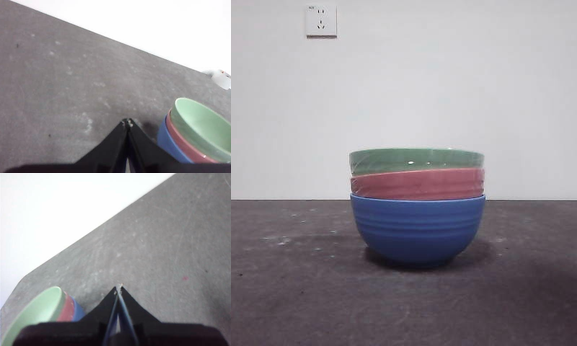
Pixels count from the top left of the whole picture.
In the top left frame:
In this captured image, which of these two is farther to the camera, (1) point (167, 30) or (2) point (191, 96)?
(1) point (167, 30)

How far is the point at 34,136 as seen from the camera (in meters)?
0.315

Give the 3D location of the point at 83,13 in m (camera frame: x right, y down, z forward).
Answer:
(-0.116, -0.271, 0.749)

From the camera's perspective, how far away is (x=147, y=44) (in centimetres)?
89.6

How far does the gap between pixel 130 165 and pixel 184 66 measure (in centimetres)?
99.8

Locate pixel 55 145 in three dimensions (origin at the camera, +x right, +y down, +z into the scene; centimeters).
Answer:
(-9.3, 9.1, 31.8)

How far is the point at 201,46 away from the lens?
976mm

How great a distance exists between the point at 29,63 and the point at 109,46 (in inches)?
14.37

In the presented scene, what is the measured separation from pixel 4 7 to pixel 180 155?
2.059 ft

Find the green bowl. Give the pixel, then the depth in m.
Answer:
(209, 131), 0.414 m

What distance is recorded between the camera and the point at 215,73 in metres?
1.092

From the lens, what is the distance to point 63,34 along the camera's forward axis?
2.150 ft

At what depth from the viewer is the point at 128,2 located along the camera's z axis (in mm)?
764

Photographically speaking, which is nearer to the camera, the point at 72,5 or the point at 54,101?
the point at 54,101

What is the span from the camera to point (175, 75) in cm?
85.1

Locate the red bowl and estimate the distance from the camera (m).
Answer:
(186, 146), 0.305 m

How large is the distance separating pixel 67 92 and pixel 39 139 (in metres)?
0.139

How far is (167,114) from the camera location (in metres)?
0.364

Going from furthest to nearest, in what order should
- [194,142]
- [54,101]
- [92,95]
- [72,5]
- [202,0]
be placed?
[202,0], [72,5], [92,95], [54,101], [194,142]
